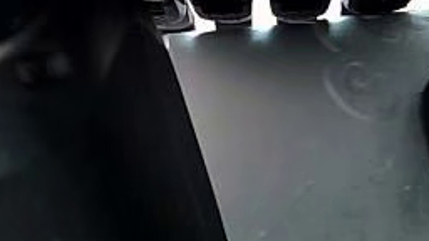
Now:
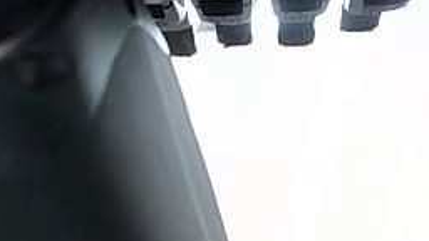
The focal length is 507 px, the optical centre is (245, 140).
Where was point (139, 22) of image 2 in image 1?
on the gripper
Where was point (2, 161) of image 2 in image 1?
on the gripper
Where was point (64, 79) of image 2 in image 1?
on the gripper
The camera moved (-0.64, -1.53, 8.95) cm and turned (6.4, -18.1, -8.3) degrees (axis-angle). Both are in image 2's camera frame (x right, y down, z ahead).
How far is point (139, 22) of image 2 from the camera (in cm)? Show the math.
Same point in image 1: it moves with the camera, so can't triangulate
Estimated depth ~ 6.9 cm
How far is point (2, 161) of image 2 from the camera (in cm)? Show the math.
Same point in image 1: it moves with the camera, so can't triangulate
Estimated depth ~ 5.1 cm
